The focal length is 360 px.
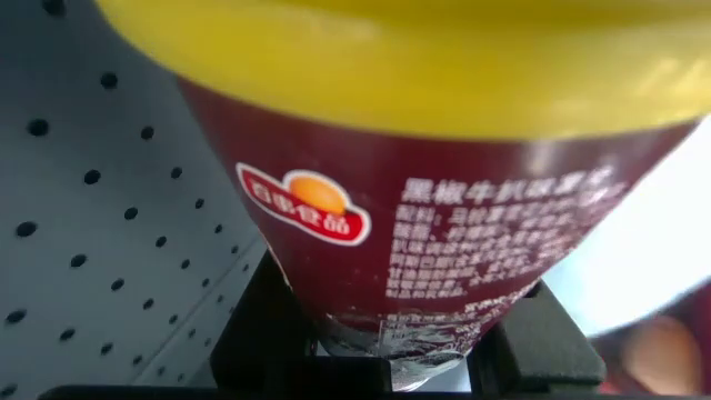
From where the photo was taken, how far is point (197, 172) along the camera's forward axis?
169mm

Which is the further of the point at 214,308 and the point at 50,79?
the point at 214,308

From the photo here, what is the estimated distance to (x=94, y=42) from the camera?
0.362ft

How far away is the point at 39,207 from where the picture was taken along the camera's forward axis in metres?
0.117

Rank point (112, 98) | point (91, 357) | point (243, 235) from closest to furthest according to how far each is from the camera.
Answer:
1. point (112, 98)
2. point (91, 357)
3. point (243, 235)

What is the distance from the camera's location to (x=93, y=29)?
0.357ft

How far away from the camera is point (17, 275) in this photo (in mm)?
119

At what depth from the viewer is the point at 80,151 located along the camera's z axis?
12.0 cm

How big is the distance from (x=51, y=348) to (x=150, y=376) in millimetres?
71

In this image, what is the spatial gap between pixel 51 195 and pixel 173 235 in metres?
0.059

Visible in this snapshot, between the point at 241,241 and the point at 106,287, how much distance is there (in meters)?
0.082

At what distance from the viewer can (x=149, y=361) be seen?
195 millimetres

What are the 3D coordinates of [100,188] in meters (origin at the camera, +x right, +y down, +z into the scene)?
(-0.093, -0.006, 0.132)

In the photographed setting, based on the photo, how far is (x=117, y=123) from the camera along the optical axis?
127 millimetres

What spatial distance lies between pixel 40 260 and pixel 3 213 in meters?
0.022

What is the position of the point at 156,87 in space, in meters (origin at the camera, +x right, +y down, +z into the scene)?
(-0.074, -0.043, 0.133)

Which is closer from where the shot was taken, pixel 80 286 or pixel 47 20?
pixel 47 20

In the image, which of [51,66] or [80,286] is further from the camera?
[80,286]

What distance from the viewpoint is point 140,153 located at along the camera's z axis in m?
0.140

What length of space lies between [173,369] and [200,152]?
5.52 inches

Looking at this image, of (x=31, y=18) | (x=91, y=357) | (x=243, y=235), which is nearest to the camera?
(x=31, y=18)

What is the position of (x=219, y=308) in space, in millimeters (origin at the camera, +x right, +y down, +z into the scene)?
(-88, 67, 234)
